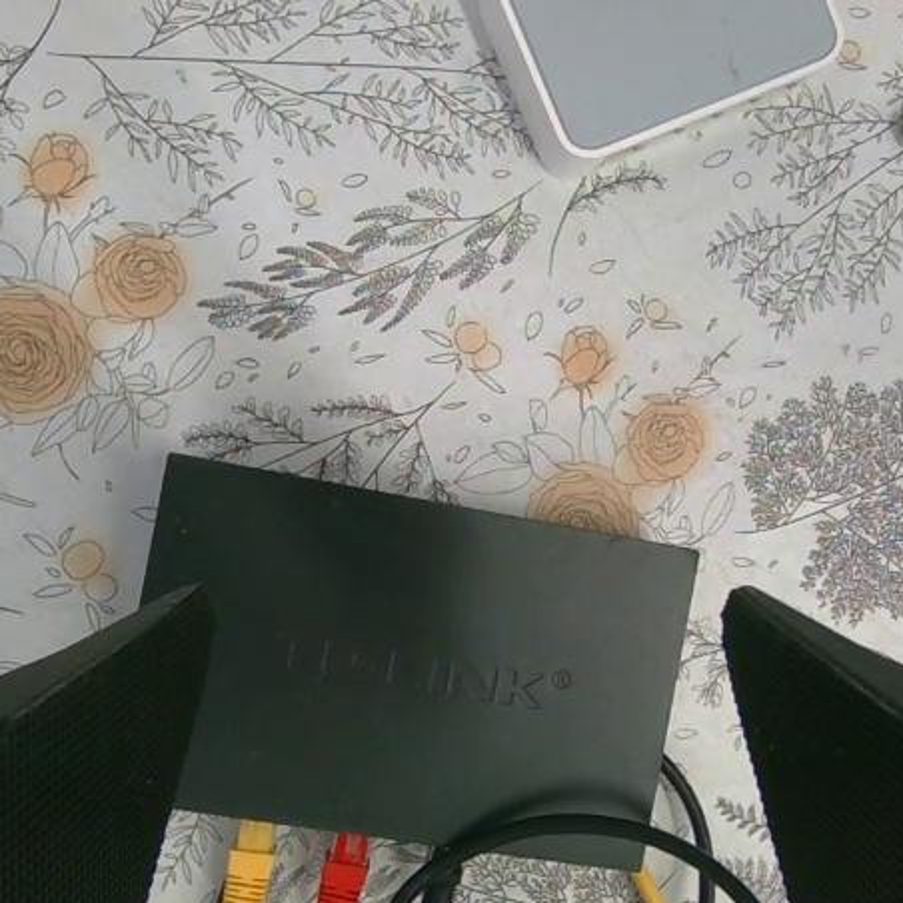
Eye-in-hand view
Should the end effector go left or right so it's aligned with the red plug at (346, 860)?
Going by the photo, left.

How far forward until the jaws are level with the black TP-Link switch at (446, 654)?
4.2 centimeters forward.

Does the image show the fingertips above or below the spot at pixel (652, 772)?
The fingertips appear above the spot at pixel (652, 772) in the image.

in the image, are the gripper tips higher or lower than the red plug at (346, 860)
In the image, the gripper tips appear higher than the red plug at (346, 860).

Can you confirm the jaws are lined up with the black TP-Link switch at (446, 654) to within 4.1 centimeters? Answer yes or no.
no

